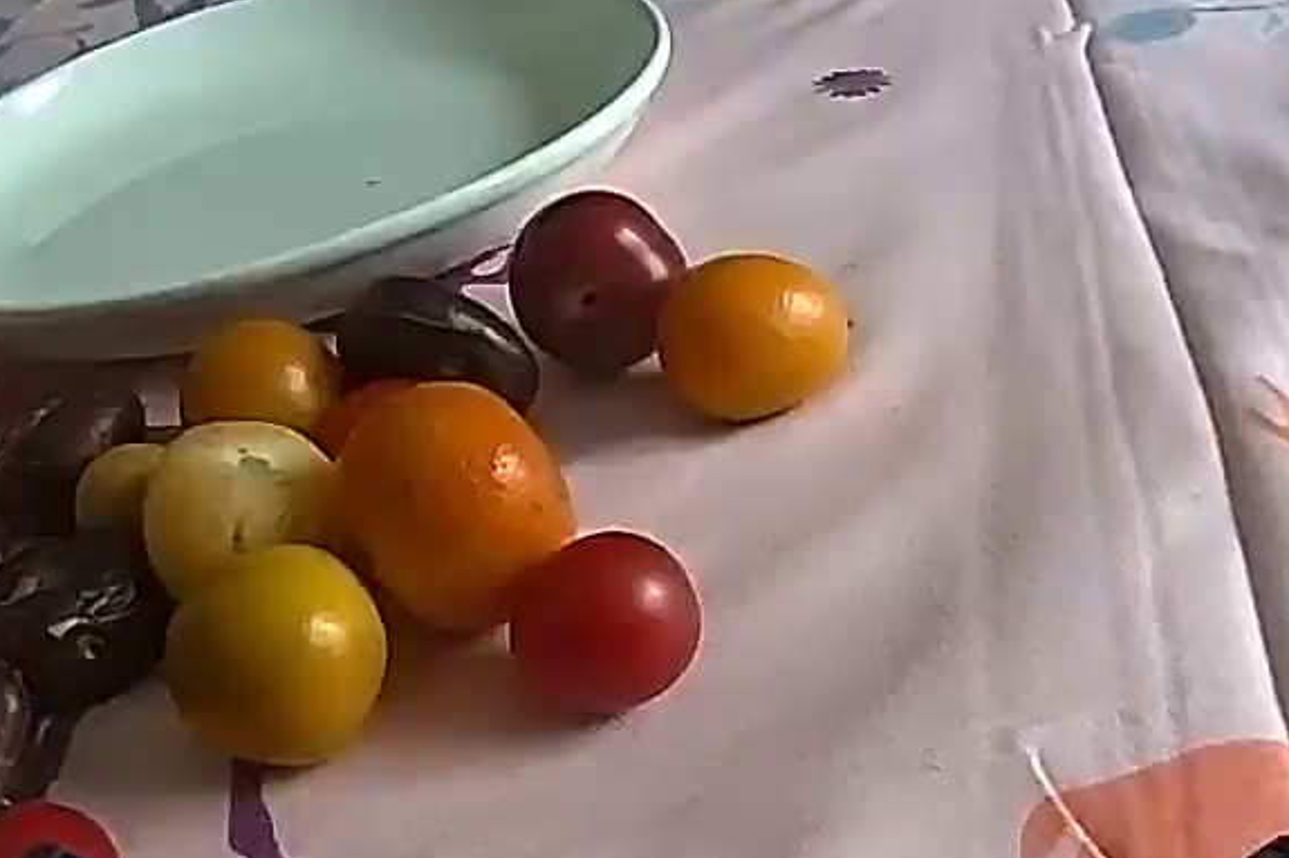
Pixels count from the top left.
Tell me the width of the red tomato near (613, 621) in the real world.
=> Somewhere near 0.032 m.
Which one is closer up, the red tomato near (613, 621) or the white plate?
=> the red tomato
